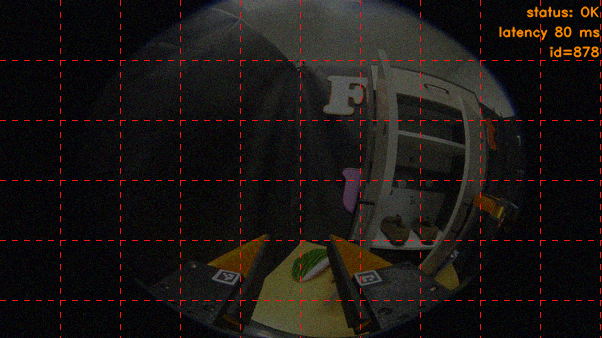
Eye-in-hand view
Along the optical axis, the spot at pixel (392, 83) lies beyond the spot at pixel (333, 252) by 5.7 cm.
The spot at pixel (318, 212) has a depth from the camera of 82.8 cm.
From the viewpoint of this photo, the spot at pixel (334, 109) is 74.4 cm away.
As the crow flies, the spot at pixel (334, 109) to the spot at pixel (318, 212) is 66.5 cm.
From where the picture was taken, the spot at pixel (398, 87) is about 35.6 cm away.
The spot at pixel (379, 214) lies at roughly 19.2 cm from the camera.
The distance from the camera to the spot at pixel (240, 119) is 48.4 cm.
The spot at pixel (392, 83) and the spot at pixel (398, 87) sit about 31.9 cm from each other.
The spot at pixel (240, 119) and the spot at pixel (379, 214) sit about 52.5 cm from each other.
